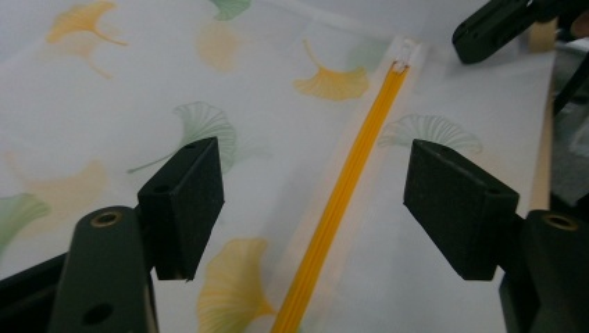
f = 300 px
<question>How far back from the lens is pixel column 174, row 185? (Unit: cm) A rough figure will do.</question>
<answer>Roughly 7 cm</answer>
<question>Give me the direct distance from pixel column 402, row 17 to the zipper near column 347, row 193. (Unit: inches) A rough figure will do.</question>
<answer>Roughly 7 in</answer>
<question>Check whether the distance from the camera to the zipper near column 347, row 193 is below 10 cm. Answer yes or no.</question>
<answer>No</answer>
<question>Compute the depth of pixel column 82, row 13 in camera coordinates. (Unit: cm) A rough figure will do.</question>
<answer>Roughly 23 cm</answer>
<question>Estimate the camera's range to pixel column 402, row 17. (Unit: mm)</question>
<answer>Roughly 247 mm</answer>
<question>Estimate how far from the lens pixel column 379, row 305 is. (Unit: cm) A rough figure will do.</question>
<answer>Roughly 13 cm</answer>
